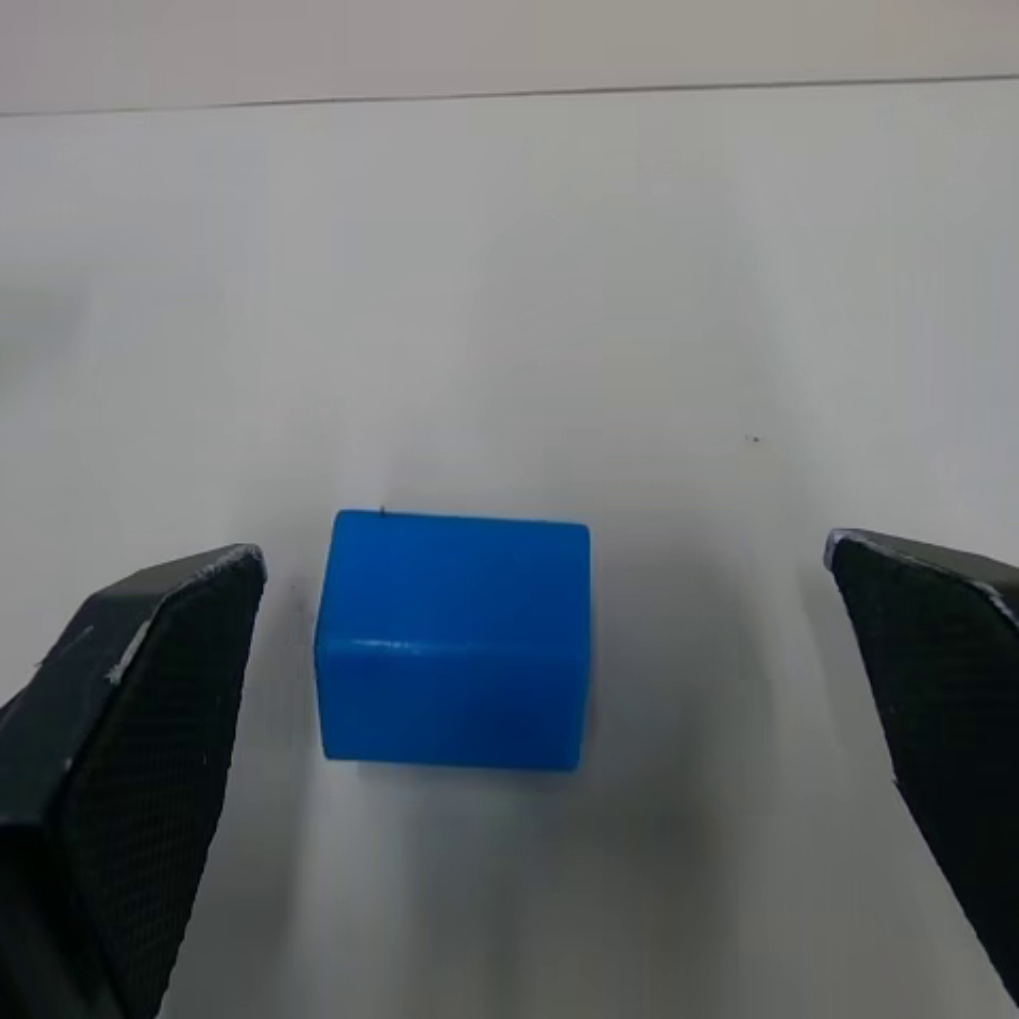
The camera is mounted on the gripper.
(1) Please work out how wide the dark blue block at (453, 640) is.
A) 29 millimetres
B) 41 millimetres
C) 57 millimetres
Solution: A
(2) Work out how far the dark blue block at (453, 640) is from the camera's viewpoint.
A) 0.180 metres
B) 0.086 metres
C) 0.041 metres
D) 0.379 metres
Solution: B
